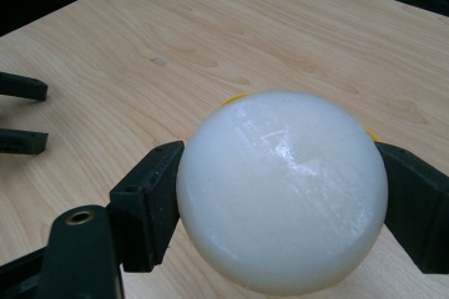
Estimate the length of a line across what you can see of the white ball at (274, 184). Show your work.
Physical size ≈ 6.0 cm
Edge pixels: (209, 118), (355, 265)
Size in the image = √((355 − 209)² + (265 − 118)²) = 207 px
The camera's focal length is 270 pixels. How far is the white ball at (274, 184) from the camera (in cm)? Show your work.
Distance = focal length × physical size ÷ size in the image = 270 × 6.0 ÷ 207 = 7.8 cm
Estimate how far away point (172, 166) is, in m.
0.086
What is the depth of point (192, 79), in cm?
30.1
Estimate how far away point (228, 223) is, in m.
0.072
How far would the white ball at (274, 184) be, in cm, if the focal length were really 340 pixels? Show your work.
Distance = focal length × physical size ÷ size in the image = 340 × 6.0 ÷ 207 = 9.9 cm
